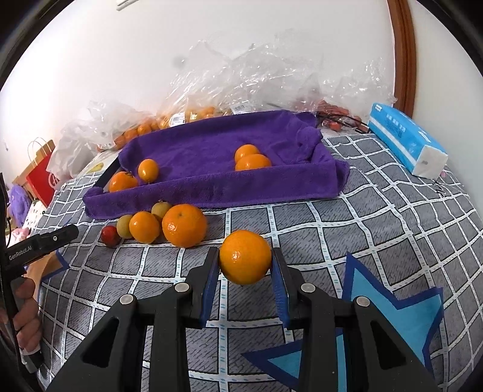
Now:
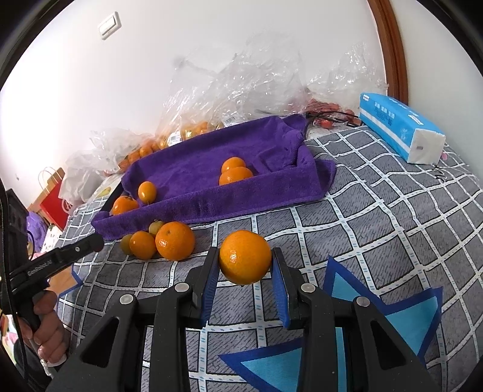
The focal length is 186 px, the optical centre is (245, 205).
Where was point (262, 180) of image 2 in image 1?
[285, 170]
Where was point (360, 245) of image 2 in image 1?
[375, 244]
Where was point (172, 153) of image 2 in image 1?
[176, 133]
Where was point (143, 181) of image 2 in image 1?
[144, 158]
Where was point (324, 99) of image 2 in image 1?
[334, 102]
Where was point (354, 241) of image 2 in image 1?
[370, 240]
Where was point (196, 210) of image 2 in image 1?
[209, 194]
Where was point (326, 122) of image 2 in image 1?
[335, 124]
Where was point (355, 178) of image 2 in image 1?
[368, 182]
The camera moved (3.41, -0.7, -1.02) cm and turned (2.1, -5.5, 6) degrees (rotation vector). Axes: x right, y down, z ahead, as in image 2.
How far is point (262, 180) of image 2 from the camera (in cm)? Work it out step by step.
Same point in image 1: (285, 170)
Lens distortion: small
Without the rotation = (285, 170) rotated by (-2.1, 5.5, -6) degrees = (300, 171)
Disparity in x = 300 − 262 = 38 px
Pixels from centre = 300 − 245 = 55 px
Depth = (focal length × move right − pixels from centre × move ahead) / disparity = (186 × 3.41 − 55 × (-1.02)) / 38 = (634.26 − (-56.1)) / 38 = 690.36 / 38 = 18.2 cm
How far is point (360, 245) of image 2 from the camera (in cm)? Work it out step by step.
Same point in image 1: (375, 244)
Lens distortion: too large to triangulate
Depth ≈ 12.8 cm
